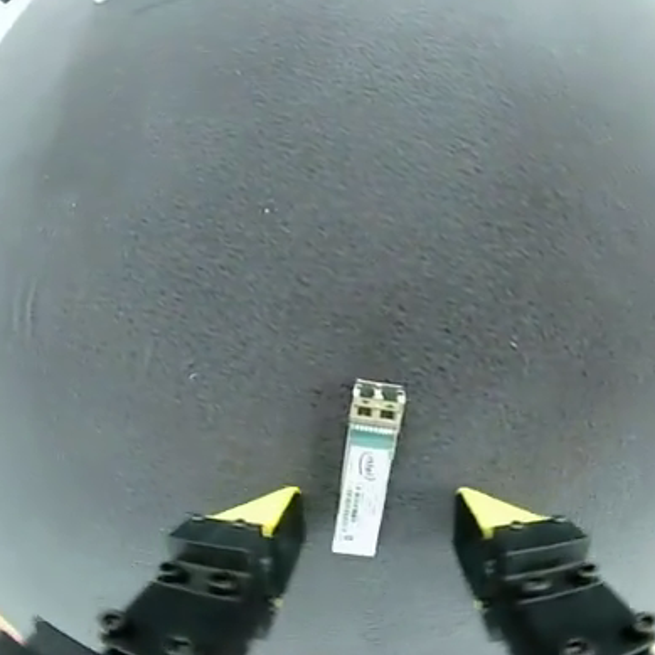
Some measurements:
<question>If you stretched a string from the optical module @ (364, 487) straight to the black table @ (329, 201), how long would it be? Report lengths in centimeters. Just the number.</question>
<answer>8.5</answer>
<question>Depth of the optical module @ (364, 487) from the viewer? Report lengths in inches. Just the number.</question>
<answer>3.9</answer>
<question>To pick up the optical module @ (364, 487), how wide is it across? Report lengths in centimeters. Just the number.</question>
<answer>1.3</answer>
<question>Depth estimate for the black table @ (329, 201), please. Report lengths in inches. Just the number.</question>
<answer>3.8</answer>
